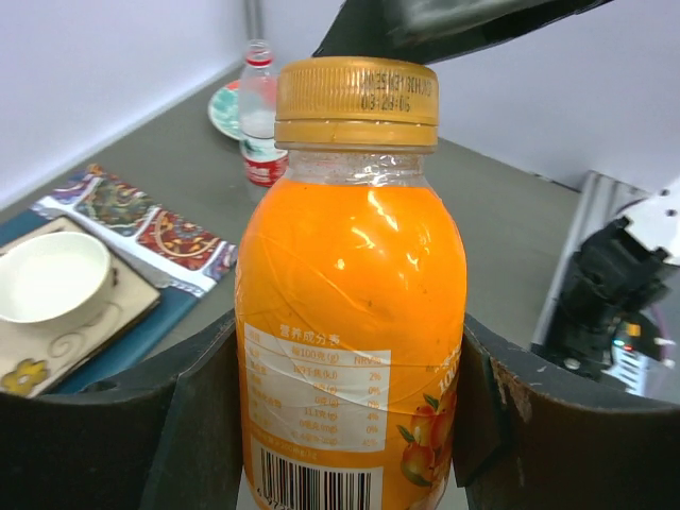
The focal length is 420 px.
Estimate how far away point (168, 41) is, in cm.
72.9
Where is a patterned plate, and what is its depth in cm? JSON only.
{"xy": [223, 108], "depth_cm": 73.2}
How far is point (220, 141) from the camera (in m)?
0.699
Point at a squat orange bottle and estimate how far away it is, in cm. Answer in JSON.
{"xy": [351, 271], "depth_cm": 8.6}
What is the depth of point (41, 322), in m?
0.399
